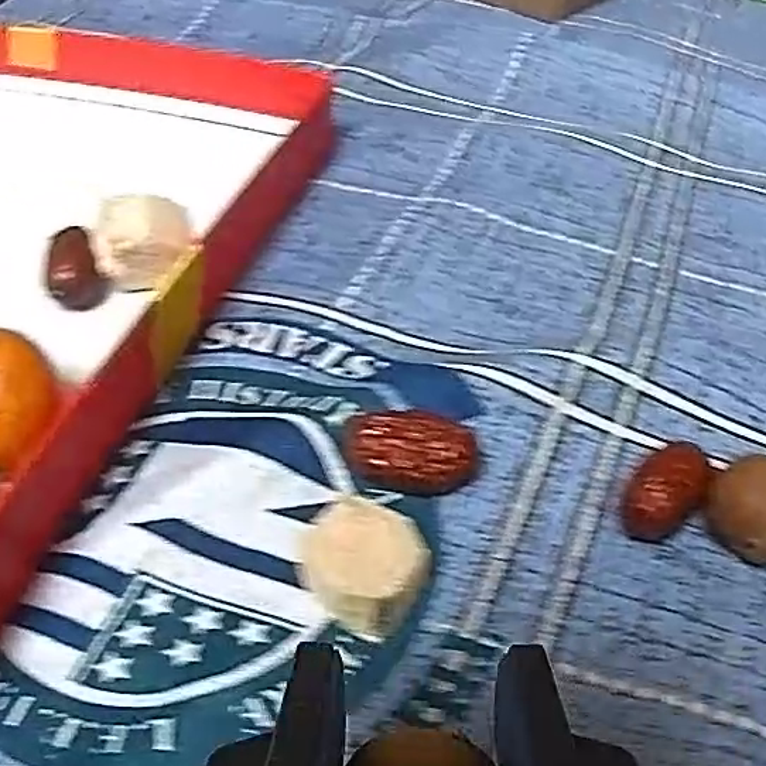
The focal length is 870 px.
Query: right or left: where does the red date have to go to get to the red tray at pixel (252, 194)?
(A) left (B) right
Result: A
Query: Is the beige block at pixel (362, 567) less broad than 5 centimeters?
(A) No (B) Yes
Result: B
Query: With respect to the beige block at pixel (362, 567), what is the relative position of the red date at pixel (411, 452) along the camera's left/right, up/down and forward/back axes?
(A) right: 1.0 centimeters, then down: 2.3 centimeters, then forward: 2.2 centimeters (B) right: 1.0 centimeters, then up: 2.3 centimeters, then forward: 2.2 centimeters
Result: B
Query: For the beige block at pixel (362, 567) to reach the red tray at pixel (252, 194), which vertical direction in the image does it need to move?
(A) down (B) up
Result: B
